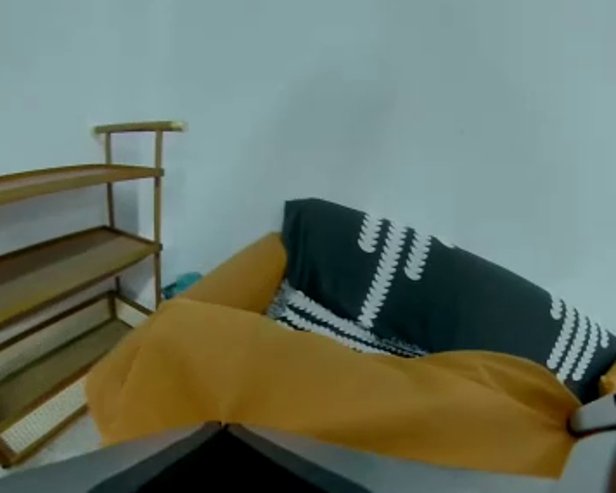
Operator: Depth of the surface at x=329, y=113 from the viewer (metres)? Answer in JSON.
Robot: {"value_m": 0.698}
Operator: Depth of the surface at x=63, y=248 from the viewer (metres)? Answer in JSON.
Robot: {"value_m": 0.540}
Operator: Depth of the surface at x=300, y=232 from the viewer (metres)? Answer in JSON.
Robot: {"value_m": 0.703}
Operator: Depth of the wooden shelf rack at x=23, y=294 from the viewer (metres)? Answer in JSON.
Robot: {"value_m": 0.329}
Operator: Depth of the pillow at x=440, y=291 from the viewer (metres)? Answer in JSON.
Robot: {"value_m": 0.673}
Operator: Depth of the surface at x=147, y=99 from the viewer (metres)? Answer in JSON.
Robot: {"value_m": 0.751}
